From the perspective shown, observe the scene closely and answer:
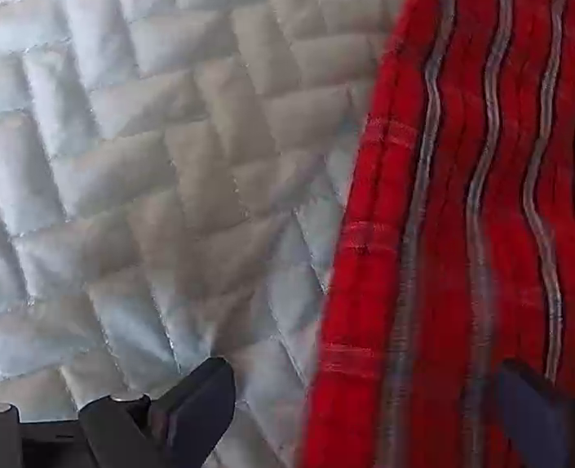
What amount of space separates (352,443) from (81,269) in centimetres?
8.4

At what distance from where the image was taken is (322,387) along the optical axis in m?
0.16

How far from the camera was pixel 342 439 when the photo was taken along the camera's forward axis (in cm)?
15.7

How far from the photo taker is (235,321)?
164mm

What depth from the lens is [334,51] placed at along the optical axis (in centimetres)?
18.9

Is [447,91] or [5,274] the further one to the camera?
[447,91]

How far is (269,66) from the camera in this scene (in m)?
0.18

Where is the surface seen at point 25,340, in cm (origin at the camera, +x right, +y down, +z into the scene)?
(-6.4, 2.5, 13.7)

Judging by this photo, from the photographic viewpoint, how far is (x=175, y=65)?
16.5 centimetres

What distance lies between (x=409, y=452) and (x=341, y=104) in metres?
0.11

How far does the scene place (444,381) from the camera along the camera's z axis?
0.567ft

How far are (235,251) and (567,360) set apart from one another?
12.2 centimetres

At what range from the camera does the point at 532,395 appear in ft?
0.35

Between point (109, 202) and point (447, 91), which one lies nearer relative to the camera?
point (109, 202)

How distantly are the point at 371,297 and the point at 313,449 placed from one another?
0.04 m

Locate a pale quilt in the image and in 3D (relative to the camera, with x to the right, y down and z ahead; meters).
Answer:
(7, 36), at (-0.075, -0.051, 0.144)

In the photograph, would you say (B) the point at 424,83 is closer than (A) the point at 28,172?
No

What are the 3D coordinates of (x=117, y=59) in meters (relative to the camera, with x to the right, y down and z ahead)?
(-0.047, -0.047, 0.157)
